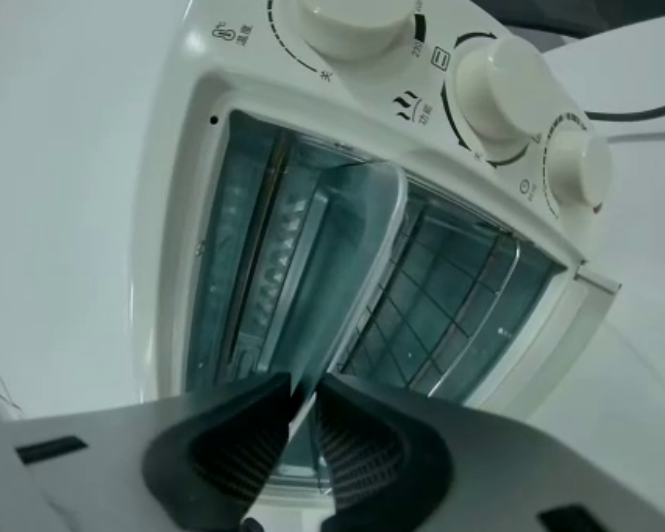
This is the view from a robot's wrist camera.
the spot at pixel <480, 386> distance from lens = 6.6 in
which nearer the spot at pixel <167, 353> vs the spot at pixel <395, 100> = The spot at pixel <395, 100>
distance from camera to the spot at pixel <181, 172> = 2.6 in
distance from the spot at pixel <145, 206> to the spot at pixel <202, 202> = 0.8 in
